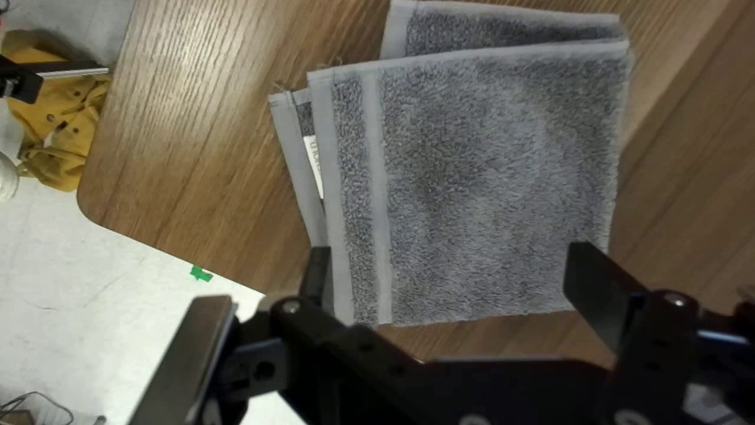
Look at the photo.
Quick check: is the towel seen at x=468, y=134 too wide for fingers that open to 0.07 m? Answer in JSON. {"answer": true}
In the wrist camera image, does the towel seen at x=468, y=134 need to be moved right or left to be at the white label? Answer in JSON. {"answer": "left"}
